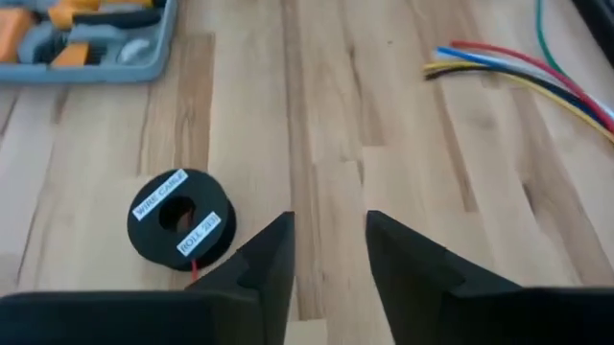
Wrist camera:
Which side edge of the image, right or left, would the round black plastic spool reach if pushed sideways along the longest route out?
right

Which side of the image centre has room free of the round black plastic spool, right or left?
right

